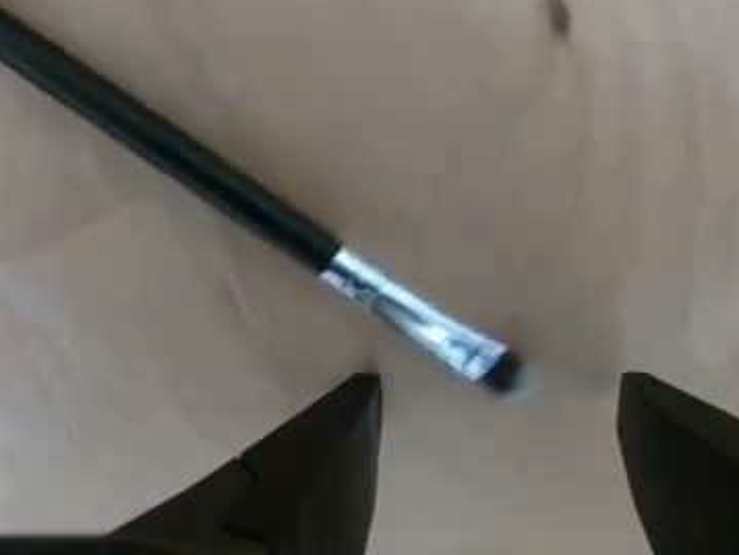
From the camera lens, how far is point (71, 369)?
10.2 centimetres

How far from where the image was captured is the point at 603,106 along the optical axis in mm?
90

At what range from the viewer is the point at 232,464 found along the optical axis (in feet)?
0.24

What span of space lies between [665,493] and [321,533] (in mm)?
46

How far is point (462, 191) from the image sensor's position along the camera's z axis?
0.09m

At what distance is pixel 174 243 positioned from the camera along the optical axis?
0.310 feet

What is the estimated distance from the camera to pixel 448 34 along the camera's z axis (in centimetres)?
8.4

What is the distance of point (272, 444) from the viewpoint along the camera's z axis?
7.9 cm

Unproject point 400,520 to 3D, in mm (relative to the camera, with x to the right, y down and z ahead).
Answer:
(6, 44, 121)

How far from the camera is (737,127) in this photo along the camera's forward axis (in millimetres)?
92

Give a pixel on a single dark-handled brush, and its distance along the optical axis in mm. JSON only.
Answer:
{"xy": [181, 145], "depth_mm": 88}

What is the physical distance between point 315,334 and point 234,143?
31mm

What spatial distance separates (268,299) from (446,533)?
5.8 centimetres

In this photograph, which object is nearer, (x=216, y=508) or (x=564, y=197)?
(x=216, y=508)

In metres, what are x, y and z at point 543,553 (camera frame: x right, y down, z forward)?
(0.034, 0.054, 0.128)

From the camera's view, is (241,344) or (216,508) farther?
(241,344)

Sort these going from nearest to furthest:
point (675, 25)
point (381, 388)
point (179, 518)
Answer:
1. point (179, 518)
2. point (675, 25)
3. point (381, 388)

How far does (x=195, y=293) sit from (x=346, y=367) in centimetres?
2.5
